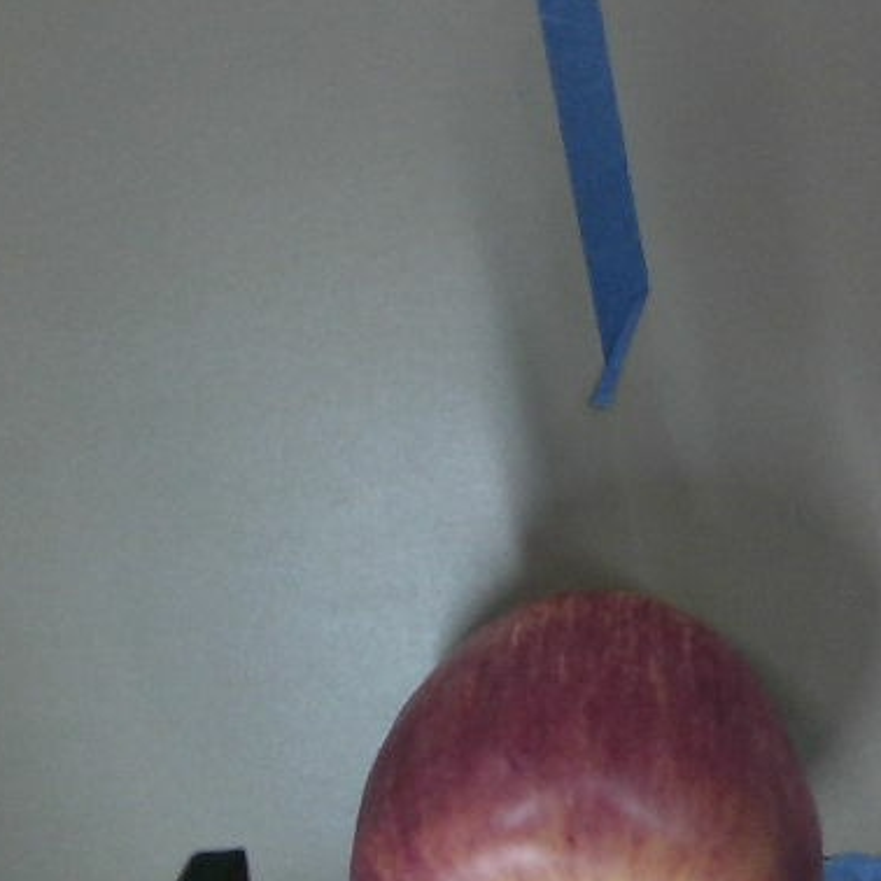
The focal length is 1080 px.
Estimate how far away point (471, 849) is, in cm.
16.1
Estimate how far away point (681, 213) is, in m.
0.182
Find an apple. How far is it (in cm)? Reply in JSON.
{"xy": [586, 856], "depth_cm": 15.8}
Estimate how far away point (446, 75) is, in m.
0.183
